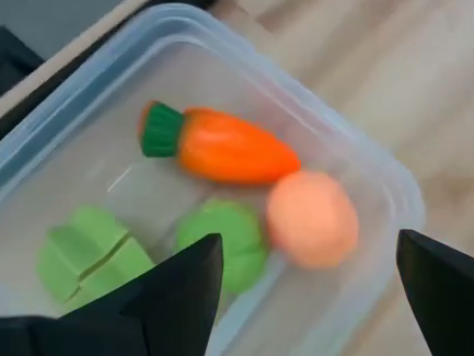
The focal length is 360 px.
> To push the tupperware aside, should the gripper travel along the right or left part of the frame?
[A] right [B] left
[B] left
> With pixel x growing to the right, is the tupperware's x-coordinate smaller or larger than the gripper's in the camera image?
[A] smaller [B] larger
[A] smaller
